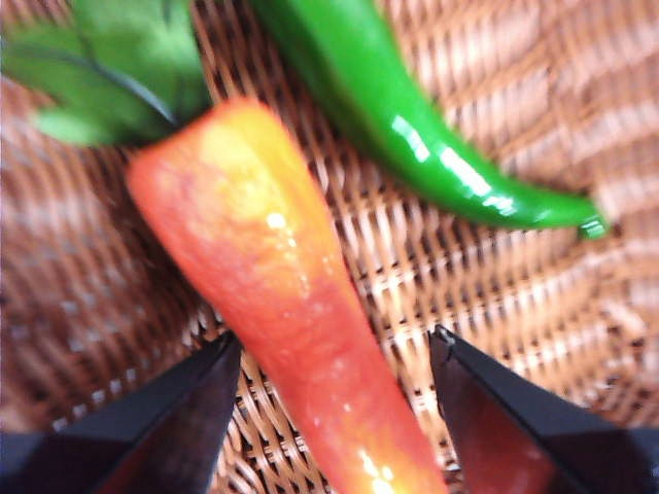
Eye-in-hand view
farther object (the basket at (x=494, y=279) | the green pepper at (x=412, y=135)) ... The basket.
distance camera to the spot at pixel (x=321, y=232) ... 118 mm.
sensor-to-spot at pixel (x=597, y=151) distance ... 148 mm.
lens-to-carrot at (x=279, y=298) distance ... 113 mm.
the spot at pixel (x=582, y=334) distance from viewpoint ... 164 mm.
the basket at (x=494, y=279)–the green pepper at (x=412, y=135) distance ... 62 mm.
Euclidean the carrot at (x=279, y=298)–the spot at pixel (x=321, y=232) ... 20 mm.
